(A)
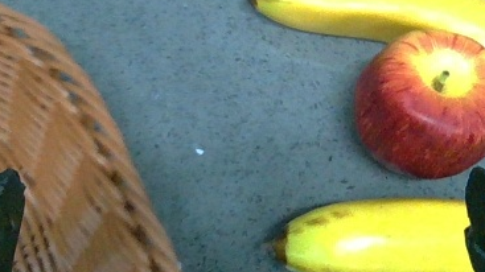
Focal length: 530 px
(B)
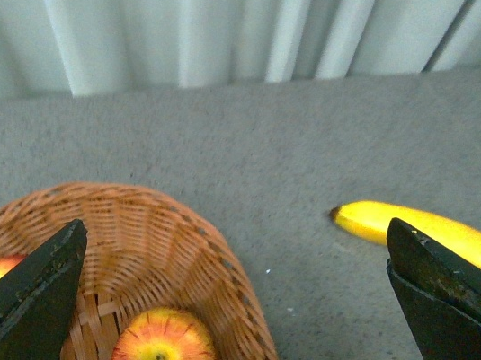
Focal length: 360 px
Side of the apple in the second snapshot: left.
